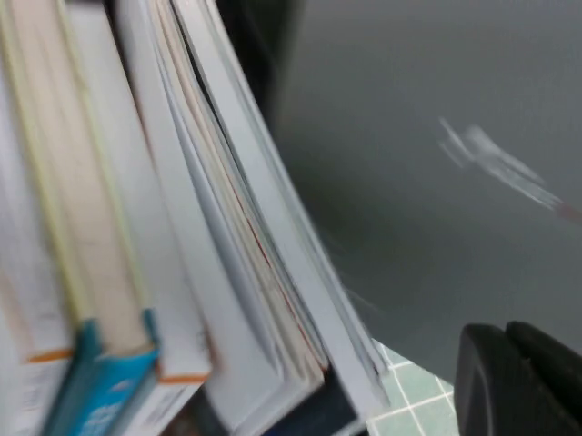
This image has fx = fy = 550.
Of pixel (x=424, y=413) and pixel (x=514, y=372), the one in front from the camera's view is pixel (x=514, y=372).
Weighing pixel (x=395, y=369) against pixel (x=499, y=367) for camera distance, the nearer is pixel (x=499, y=367).
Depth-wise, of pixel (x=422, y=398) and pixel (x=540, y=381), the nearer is pixel (x=540, y=381).
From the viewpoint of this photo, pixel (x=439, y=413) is 0.547 m away.
